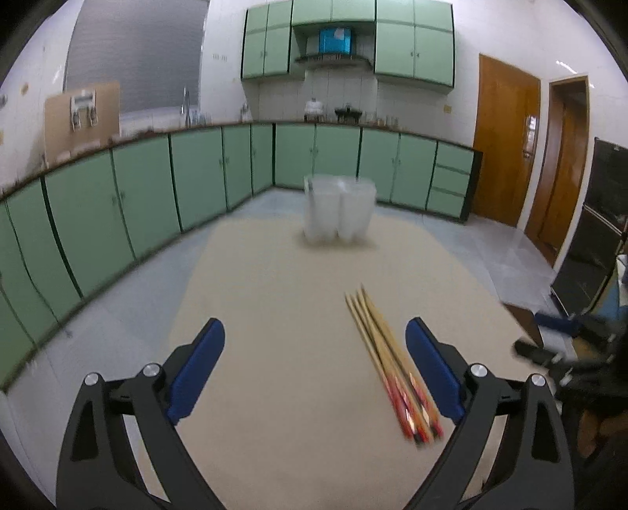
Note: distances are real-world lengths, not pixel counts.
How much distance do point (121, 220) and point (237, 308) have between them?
48.73 inches

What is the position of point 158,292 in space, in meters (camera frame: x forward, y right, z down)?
(1.068, -0.827, 0.186)

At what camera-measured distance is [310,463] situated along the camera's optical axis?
0.167 m

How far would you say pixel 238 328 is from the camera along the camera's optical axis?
313 millimetres

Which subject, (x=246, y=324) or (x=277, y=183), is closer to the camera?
(x=246, y=324)

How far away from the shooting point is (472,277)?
450 millimetres

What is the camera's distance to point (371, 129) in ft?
6.604

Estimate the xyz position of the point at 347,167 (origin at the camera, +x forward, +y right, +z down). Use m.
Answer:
(2.290, 0.326, -0.904)

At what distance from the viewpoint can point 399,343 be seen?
0.998ft

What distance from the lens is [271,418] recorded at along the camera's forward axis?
0.208 meters

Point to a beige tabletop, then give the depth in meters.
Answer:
[275,314], 0.344 meters

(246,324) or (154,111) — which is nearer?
(246,324)

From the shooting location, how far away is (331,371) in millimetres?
266

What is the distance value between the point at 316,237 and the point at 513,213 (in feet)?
10.161

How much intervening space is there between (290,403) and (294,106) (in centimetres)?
314.3

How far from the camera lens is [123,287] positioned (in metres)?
1.054

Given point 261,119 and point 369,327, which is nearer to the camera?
point 369,327

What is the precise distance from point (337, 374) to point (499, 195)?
3.110m

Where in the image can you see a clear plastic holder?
[340, 208]
